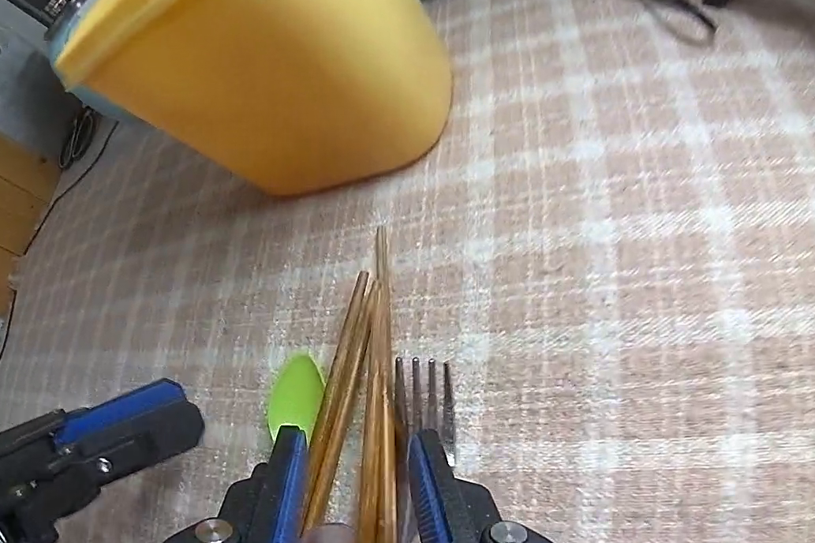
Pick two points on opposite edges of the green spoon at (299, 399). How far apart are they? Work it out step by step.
Physical size ~ 2.1 cm
Edges: (270, 391), (320, 405)
Size in pixels = sqrt((320 - 270)**2 + (405 - 391)**2) = 52 px
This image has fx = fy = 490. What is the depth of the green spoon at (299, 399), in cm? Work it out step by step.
Depth = focal length * physical size / size in pixels = 490 * 2.1 / 52 = 19.8 cm
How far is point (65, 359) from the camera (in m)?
0.369
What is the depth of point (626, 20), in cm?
17.7
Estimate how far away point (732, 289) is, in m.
0.123
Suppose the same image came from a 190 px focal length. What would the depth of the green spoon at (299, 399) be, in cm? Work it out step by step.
Depth = focal length * physical size / size in pixels = 190 * 2.1 / 52 = 7.7 cm
